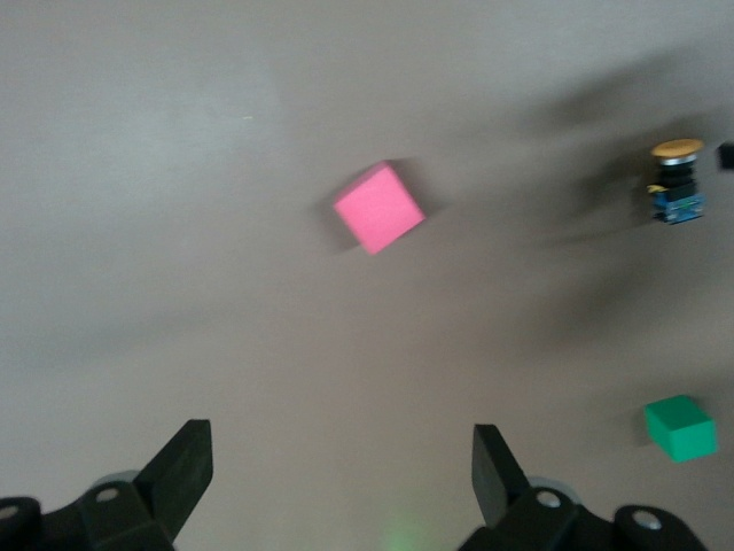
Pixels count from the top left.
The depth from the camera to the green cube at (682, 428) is 50.9 centimetres.
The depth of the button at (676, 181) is 43.3 centimetres.
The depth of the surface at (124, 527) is 9.0 centimetres.
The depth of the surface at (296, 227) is 46.7 centimetres.
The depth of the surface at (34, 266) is 47.4 centimetres.
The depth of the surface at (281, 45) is 40.7 centimetres.
